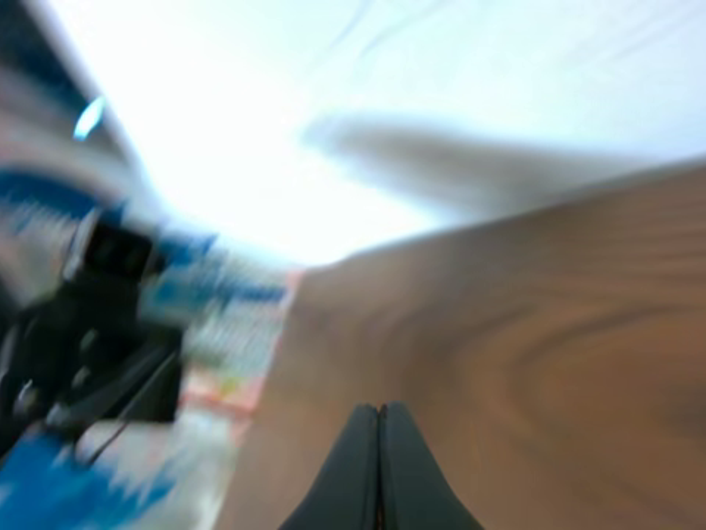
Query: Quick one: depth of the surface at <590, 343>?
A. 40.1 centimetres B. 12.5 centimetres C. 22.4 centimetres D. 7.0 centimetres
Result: C
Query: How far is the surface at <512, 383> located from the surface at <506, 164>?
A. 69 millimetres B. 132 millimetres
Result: B
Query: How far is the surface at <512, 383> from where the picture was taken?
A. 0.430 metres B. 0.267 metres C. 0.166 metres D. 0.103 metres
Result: B
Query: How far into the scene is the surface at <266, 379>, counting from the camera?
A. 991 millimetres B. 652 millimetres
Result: A
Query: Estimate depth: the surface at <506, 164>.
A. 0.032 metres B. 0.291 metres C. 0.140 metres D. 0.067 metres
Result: B
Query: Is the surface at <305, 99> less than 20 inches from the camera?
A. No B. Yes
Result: B
